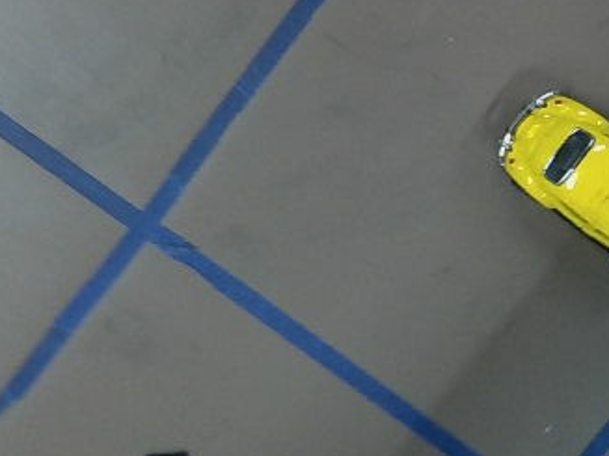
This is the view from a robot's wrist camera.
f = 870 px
the surface at <514, 235> observed depth: 40.0 centimeters
depth reading for the surface at <142, 347>: 42.0 centimeters
depth of the surface at <332, 228>: 40.3 centimeters
the surface at <151, 235> distance to camera: 40.8 centimeters
camera range to the surface at <408, 97>: 38.8 centimeters
